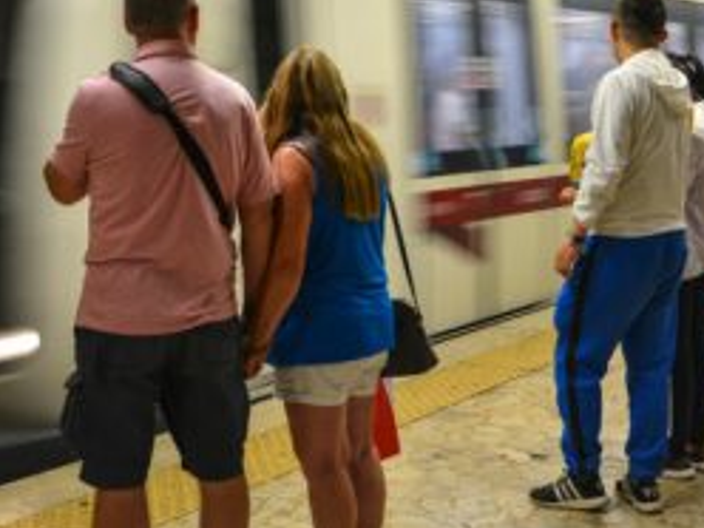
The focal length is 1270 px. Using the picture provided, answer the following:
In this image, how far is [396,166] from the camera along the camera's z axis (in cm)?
649

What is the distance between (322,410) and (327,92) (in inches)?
32.9

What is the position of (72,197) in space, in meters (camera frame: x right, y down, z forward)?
(-0.67, -0.16, 3.08)

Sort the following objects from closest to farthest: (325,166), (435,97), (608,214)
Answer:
(325,166) < (608,214) < (435,97)

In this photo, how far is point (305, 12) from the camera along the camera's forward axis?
19.3 ft

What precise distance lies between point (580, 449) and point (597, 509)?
8.3 inches

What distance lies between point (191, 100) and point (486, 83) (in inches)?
174

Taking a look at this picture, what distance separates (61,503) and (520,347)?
2974 millimetres

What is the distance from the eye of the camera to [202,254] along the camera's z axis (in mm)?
3070

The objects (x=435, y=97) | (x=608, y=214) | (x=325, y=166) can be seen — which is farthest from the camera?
(x=435, y=97)

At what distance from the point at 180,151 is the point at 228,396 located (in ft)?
2.03

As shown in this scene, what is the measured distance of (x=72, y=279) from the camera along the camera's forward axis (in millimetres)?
4747

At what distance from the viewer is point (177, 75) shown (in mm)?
3037

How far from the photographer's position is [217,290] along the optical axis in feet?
10.3

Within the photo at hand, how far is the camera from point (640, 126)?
4.08 m

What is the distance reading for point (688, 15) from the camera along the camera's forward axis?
33.4 feet

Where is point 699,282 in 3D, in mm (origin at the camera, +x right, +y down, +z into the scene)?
(1288, 68, 4666)

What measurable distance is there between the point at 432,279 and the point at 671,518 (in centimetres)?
275

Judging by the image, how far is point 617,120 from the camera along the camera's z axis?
13.2ft

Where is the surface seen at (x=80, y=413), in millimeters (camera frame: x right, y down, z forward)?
(-648, 355, 3082)

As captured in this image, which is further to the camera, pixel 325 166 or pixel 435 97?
pixel 435 97

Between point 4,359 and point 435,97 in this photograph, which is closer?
point 4,359
